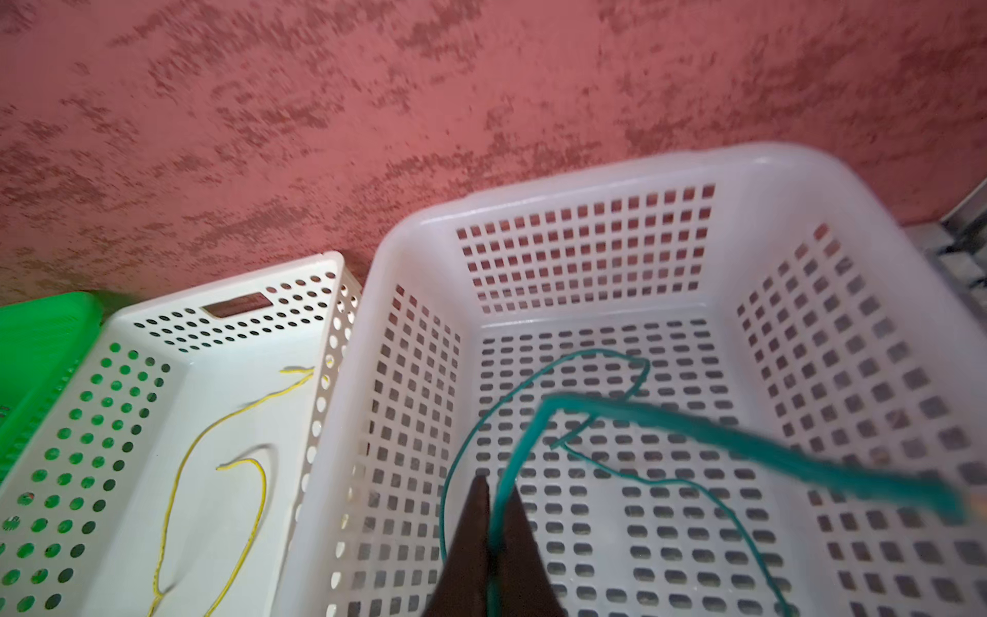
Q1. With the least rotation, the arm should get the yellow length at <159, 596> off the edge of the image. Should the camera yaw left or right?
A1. Right

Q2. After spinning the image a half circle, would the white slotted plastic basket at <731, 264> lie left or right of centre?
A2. Left

